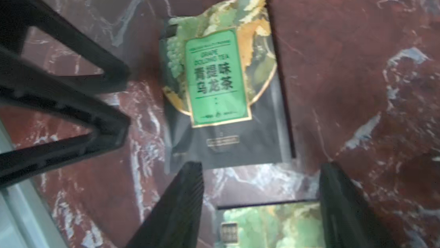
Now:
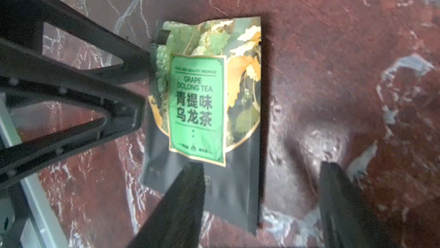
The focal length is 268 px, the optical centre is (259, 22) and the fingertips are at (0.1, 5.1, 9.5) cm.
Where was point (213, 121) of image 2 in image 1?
[234, 83]
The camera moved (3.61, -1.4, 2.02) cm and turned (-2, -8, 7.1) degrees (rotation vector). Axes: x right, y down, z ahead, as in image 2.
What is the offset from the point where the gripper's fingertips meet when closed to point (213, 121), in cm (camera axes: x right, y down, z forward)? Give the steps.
In image 1: (234, 83)
Lens distortion: small
Without the rotation = (234, 83) rotated by (2, 8, -7.1) degrees = (279, 73)
Disparity in x = 279 - 213 = 66 px
Pixels from centre = 279 - 259 = 20 px
Depth = (focal length * move right - pixels from centre * move ahead) / disparity = (268 * 3.61 - 20 * 2.02) / 66 = (967.48 - 40.4) / 66 = 927.08 / 66 = 14.0 cm
Right of the camera: about -2.4 cm
Down from the camera: about 4.8 cm
From the fingertips = (right, down, depth) - fingertips = (-2.4, 4.8, 14.0) - (0.1, 5.1, 9.5) = (-2.5, -0.3, 4.5) cm
Between the fingers? no
